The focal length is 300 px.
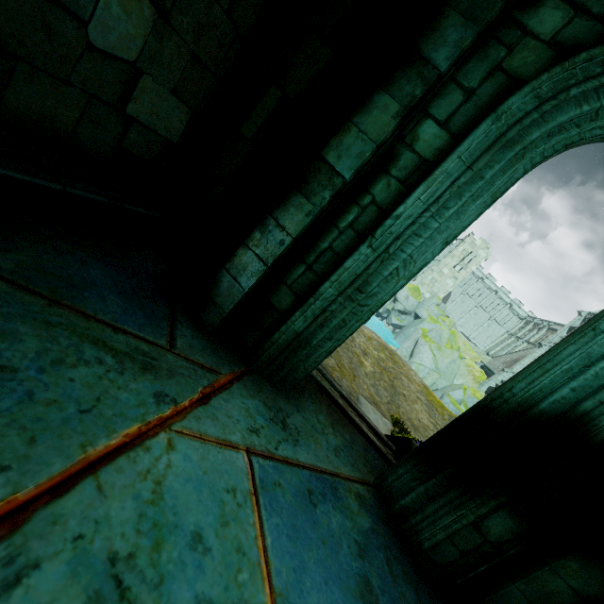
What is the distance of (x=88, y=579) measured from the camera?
3.94ft

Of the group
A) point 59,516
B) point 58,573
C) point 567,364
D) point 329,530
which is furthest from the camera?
point 567,364

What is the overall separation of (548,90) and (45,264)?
3.94 metres

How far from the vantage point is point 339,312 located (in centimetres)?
298

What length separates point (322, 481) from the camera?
264cm

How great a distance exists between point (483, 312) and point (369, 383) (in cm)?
6455

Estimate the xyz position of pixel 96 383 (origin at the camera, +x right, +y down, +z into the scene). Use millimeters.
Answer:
(-1240, 493, 1824)

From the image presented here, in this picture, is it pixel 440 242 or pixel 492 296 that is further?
pixel 492 296

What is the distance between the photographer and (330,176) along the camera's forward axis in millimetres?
2635

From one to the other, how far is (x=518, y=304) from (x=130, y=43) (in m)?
77.8

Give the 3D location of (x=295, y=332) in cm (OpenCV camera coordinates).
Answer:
(-6, 31, 301)

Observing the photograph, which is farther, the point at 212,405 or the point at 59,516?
the point at 212,405

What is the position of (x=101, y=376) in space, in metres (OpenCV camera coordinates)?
(-1.25, 0.46, 1.88)

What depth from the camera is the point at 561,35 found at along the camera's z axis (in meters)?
2.20

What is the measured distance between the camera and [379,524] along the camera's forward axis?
2.78m

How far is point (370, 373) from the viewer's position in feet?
32.8

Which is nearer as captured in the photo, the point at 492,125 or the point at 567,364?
the point at 492,125

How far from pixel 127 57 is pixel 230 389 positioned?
309 cm

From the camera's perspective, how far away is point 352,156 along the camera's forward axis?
257 cm

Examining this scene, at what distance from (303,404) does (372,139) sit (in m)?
2.70

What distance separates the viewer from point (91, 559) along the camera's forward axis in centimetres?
125

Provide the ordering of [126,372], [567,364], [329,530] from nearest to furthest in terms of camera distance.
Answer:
1. [126,372]
2. [329,530]
3. [567,364]

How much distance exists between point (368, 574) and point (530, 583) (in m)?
1.37
